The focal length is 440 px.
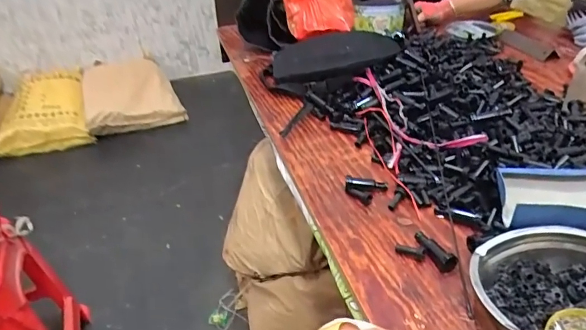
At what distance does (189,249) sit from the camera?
6.080 feet

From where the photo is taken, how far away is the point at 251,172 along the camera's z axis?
119.6 centimetres

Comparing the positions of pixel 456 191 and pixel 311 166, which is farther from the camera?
pixel 311 166

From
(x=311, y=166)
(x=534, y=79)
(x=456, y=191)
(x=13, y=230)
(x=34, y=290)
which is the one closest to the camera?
(x=456, y=191)

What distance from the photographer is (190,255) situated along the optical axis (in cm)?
184.0

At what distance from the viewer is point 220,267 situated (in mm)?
1764

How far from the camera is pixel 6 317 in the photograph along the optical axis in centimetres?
102.1

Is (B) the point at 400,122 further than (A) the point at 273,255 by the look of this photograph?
No

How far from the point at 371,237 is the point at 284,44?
2.410 ft

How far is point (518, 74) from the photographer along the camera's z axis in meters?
1.066

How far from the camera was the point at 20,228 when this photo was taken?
1254mm

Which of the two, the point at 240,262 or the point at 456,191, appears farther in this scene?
the point at 240,262

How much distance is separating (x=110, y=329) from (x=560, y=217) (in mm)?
1486

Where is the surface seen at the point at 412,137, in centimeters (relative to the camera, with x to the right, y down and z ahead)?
(21.6, -5.0, 80.4)

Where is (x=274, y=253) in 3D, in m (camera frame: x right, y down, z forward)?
(-0.044, 0.208, 1.053)

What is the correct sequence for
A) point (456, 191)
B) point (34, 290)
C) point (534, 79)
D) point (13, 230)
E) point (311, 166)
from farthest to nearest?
point (34, 290) → point (13, 230) → point (534, 79) → point (311, 166) → point (456, 191)

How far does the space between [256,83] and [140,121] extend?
6.212 ft

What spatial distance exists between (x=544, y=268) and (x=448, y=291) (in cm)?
11.6

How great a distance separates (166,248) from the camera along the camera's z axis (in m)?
1.857

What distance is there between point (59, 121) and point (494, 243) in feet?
8.703

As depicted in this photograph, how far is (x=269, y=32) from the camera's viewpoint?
3.966ft

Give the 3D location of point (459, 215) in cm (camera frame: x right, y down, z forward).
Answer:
(24.4, 7.3, 65.1)

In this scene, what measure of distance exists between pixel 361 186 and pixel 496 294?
265 millimetres
